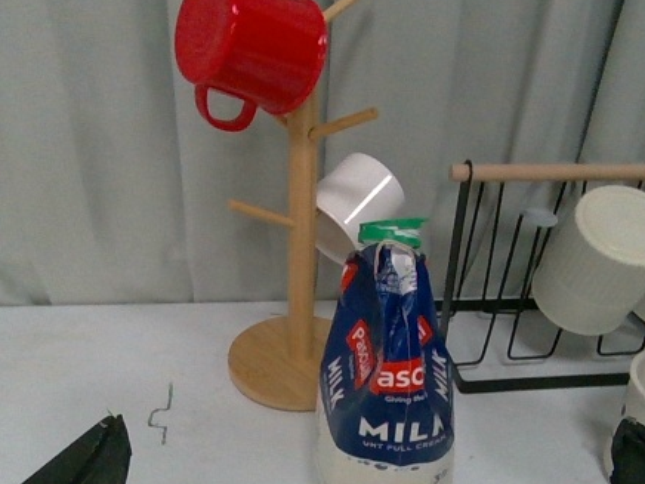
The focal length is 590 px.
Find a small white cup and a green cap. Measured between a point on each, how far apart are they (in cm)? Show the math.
Small white cup: pixel (604, 258), depth ~ 40.5 cm
Green cap: pixel (403, 230), depth ~ 27.8 cm
Difference across the image ~ 16.0 cm
Depth difference = 40.5 - 27.8 = 12.7 cm
Total distance = sqrt(difference across the image**2 + depth difference**2) = sqrt(16.0**2 + 12.7**2) = 20.4 cm
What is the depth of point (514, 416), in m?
0.474
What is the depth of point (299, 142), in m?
0.411
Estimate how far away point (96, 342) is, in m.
0.550
